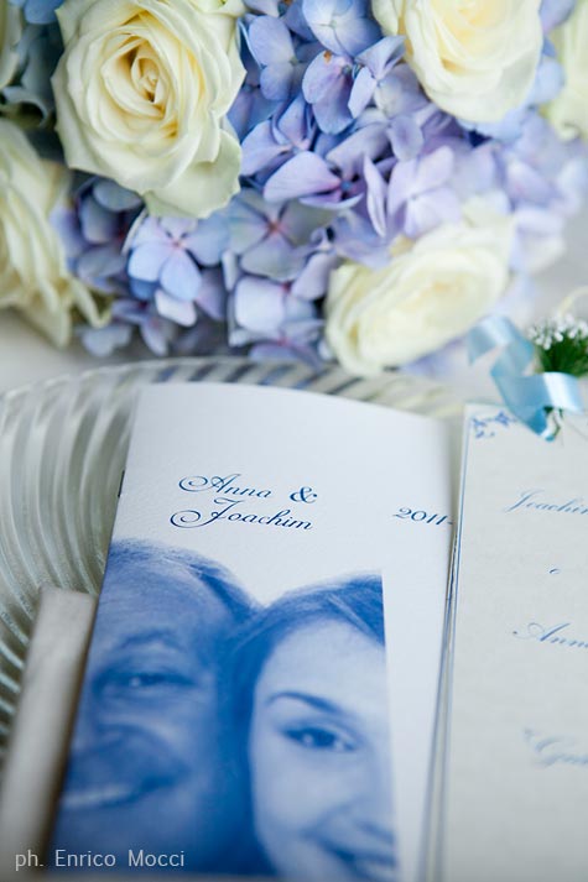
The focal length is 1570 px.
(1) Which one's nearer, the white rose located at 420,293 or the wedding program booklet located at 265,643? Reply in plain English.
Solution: The nearer one is the wedding program booklet.
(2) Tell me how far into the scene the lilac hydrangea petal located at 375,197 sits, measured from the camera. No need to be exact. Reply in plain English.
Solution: It's roughly 0.51 meters from the lens.
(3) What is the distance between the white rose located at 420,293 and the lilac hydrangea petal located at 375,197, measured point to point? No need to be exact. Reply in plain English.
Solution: Roughly 0.04 meters.
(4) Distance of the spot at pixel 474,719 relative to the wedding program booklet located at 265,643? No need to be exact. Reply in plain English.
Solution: Approximately 0.06 meters.
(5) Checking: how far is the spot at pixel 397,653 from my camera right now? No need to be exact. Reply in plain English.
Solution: Close to 0.45 meters.
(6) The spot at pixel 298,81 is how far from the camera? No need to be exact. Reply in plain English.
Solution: I'd say 0.50 meters.
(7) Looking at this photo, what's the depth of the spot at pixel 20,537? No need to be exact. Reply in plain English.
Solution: About 0.49 meters from the camera.
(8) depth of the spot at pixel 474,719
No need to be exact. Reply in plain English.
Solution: Somewhere near 0.43 meters.
